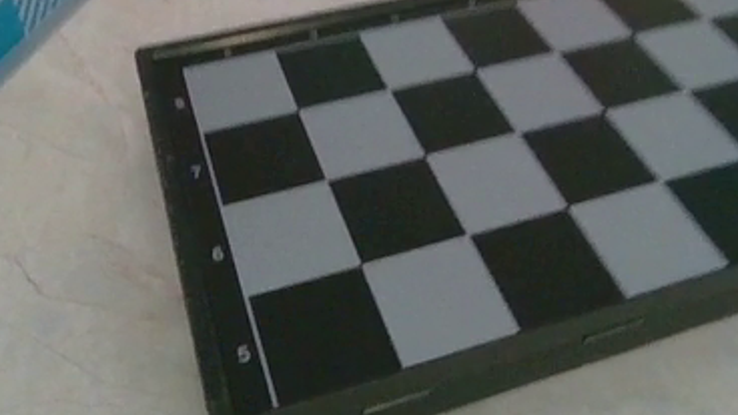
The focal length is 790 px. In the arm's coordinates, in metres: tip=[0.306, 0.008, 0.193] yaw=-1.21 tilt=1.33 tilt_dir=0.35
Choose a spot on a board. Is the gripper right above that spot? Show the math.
Board: at (518, 171)
Where the gripper would land: below the image
Error right in the image: about 0.070 m
Error up in the image: about 0.162 m
Image right, in the arm's axes = (cos(yaw), sin(yaw)) = (cos(-1.21), sin(-1.21)) = (0.353, -0.936)
Image up, in the arm's axes = (-sin(yaw), cos(yaw)) = (0.936, 0.353)
Move = error right * image right + error up * image up = 0.070 * (0.353, -0.936) + 0.162 * (0.936, 0.353) = (0.176, -0.008) m
Goal = tip + move = (0.306, 0.008) + (0.176, -0.008) = (0.482, 0.000) m
Length of the move = sqrt(0.176^2 + (-0.008)^2) = 0.176 m
Lined up (within 0.02 m)? 0.176 >= 0.02, so no
